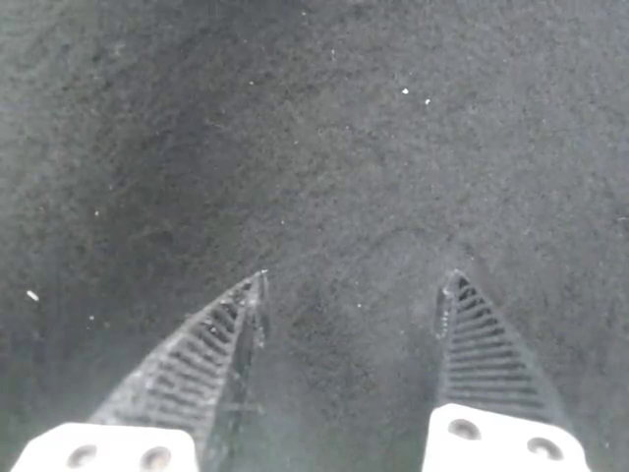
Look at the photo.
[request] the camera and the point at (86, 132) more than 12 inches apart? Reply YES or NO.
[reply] NO
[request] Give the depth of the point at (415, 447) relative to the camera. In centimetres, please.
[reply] 14.2 centimetres
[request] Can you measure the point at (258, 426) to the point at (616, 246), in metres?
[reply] 0.136 metres
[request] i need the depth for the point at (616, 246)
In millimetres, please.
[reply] 156 millimetres
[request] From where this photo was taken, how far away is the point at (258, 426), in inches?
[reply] 5.4 inches
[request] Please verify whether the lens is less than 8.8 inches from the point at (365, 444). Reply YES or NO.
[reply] YES
